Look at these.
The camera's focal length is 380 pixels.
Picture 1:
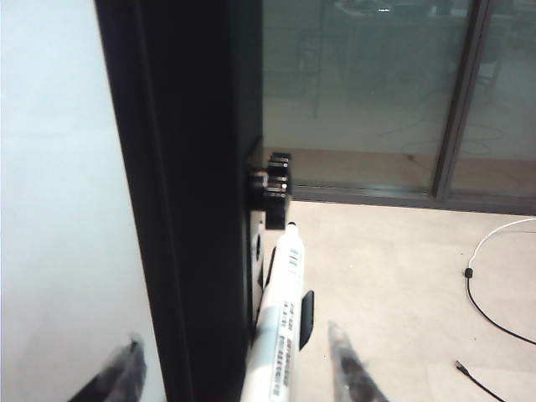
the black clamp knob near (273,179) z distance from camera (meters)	0.10
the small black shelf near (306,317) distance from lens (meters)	0.13
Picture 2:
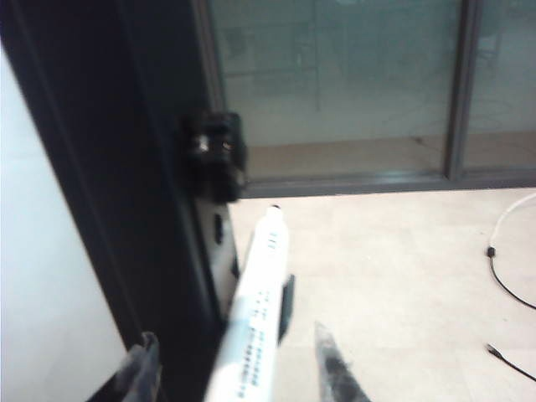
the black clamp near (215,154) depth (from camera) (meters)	0.08
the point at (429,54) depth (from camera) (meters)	1.62
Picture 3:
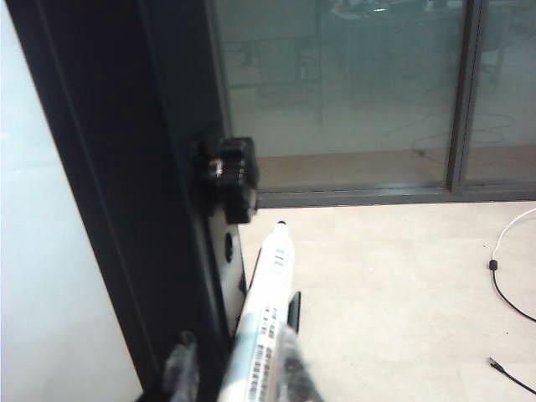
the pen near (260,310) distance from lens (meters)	0.11
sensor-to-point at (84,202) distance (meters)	0.09
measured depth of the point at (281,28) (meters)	1.62
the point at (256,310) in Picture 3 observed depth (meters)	0.11
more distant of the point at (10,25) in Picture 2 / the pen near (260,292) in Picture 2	pen near (260,292) in Picture 2
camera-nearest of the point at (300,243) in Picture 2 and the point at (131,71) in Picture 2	point at (131,71) in Picture 2
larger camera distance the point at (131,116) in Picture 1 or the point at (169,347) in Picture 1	point at (169,347) in Picture 1
